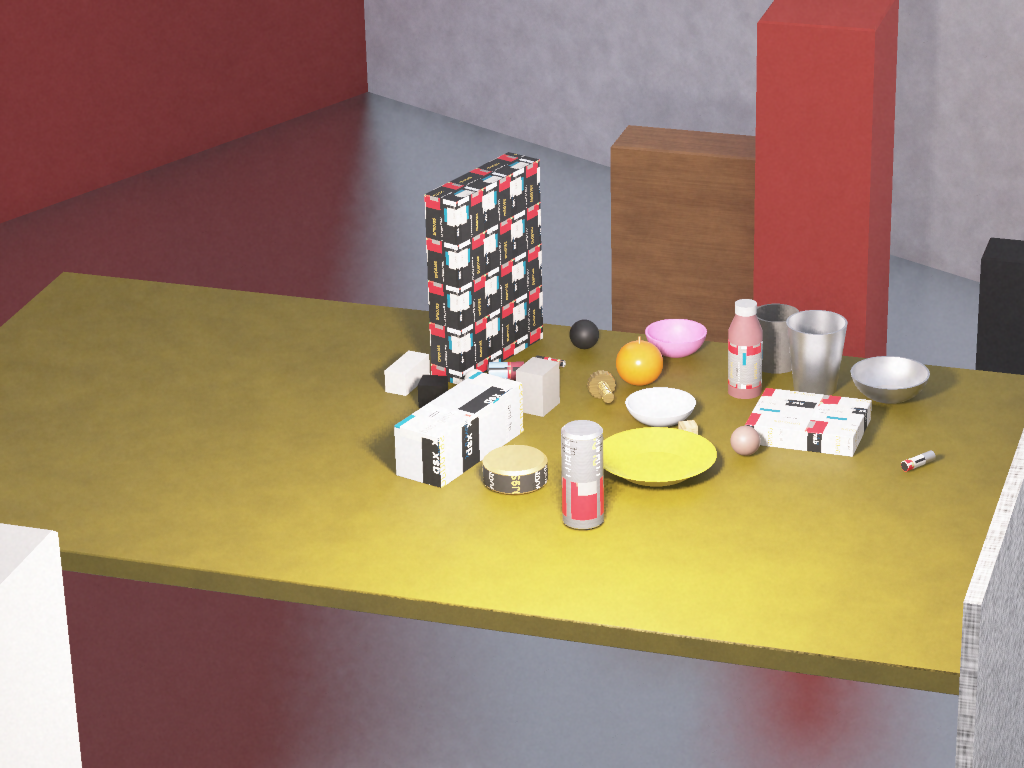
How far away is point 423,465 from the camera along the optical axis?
3.764 meters

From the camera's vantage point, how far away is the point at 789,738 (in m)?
4.918

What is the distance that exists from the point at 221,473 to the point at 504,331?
506 millimetres

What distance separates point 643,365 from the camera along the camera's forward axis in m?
3.995

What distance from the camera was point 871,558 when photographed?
11.696 ft

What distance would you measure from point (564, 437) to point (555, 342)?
1.911ft

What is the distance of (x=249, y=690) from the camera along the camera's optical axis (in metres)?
5.100

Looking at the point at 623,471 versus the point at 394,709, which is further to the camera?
the point at 394,709

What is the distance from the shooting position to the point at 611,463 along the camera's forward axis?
12.437 feet

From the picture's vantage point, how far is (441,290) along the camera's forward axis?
13.122 ft

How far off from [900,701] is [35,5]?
309.5 cm

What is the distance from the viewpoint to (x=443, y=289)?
3997 mm

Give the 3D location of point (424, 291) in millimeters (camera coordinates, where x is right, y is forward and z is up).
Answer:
(-203, 6688, 215)

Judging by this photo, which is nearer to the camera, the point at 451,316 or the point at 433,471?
the point at 433,471

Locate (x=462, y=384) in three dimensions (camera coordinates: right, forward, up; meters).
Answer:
(-0.067, 3.874, -0.001)

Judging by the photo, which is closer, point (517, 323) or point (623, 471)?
point (623, 471)

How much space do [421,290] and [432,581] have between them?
319.1cm
